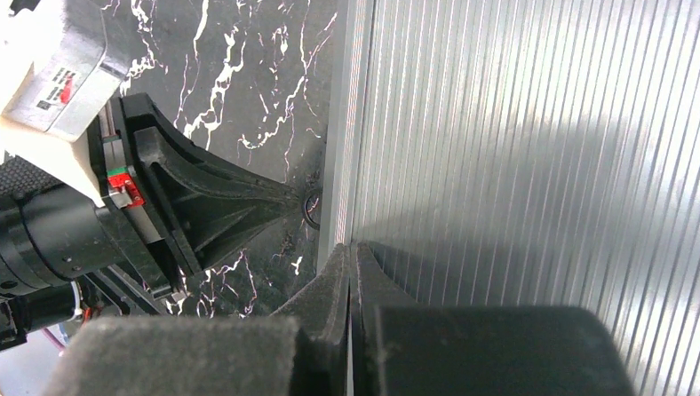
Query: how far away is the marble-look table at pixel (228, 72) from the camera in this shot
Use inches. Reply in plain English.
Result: The marble-look table at pixel (228, 72) sits about 12 inches away.
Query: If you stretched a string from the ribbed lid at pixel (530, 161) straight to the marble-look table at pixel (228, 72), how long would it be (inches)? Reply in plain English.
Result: I get 10 inches.
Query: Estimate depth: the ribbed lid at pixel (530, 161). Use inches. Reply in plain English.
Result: Depth: 5 inches.
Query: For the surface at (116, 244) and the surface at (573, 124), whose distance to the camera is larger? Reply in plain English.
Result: The farther one is the surface at (116, 244).
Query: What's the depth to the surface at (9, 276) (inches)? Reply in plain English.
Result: Its depth is about 7 inches.
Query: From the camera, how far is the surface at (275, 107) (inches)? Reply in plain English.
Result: Estimated at 12 inches.
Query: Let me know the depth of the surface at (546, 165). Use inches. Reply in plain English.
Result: The surface at (546, 165) sits about 5 inches away.
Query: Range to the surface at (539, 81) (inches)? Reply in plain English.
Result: It's roughly 4 inches from the lens.
